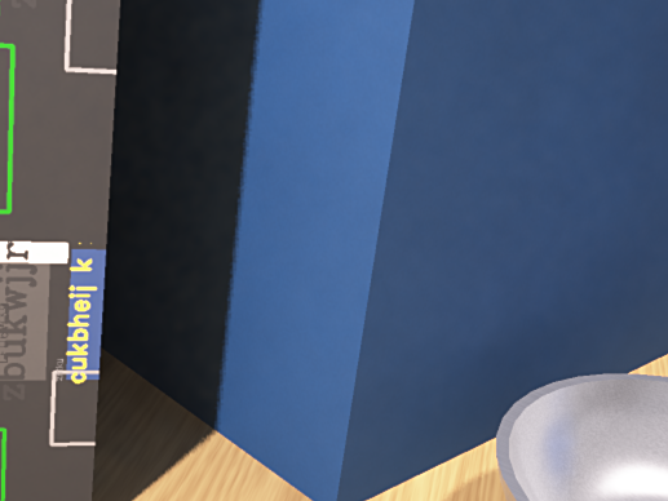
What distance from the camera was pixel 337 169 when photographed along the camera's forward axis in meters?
0.267

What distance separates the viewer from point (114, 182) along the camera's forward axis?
32.9 cm

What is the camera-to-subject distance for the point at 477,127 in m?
0.273

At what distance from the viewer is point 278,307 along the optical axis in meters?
0.290

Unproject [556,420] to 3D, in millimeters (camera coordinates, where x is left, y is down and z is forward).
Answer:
(-56, 43, 308)

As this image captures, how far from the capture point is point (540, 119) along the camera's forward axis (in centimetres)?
29.1

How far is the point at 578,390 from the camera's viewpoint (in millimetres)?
312

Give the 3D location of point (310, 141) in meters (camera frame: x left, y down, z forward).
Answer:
(0.005, -0.025, 0.271)

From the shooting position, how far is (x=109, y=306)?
344 mm

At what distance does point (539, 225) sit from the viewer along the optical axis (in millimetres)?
309

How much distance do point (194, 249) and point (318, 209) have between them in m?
0.049

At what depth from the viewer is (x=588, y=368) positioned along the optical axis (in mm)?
359

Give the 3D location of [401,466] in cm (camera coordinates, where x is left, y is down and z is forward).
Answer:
(-1.7, 5.4, 30.5)
